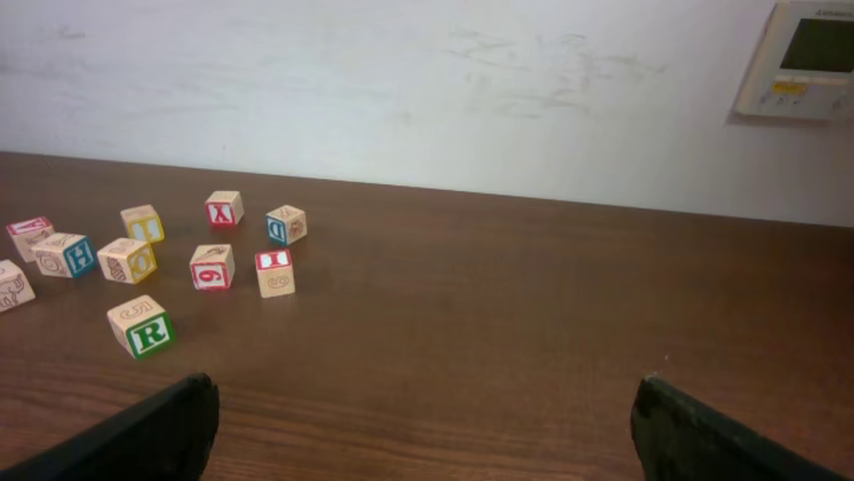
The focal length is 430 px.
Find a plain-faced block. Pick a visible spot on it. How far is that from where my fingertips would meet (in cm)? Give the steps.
Where the fingertips would meet: at (422, 398), depth ≈ 9.5 cm
Plain-faced block: at (126, 255), depth ≈ 38.5 cm
Forward = object depth - fingertip depth = 38.5 - 9.5 = 29.0 cm
Right of the fingertips ≈ -26.6 cm
Down from the fingertips ≈ -2.0 cm
Straight-line distance = √(forward² + right² + down²) = √(29.0² + (-26.6)² + (-2.0)²) = 39.4 cm
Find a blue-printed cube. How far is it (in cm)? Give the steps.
Position in the image: (286, 219)
Opposite edges: (266, 225), (306, 225)
Size in the image = 306 - 266 = 40 px
Physical size ≈ 4.2 cm
Depth = focal length × physical size / size in the image = 430 × 4.2 / 40 = 45.1 cm
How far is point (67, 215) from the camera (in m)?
0.50
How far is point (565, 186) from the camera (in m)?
0.63
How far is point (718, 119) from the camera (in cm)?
56.0
